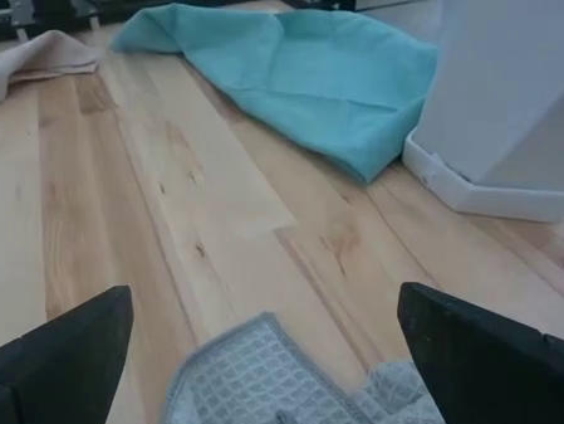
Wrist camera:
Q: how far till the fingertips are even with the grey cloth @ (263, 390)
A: I'd say 5.6 cm.
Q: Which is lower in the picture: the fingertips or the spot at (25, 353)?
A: In the picture, the spot at (25, 353) appears lower than the fingertips.
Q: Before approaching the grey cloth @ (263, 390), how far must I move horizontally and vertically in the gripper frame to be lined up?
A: Go 0.6 cm to the right and 8.2 cm down.
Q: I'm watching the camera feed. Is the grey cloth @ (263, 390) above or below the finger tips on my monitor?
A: In the picture, the grey cloth @ (263, 390) is below the finger tips.
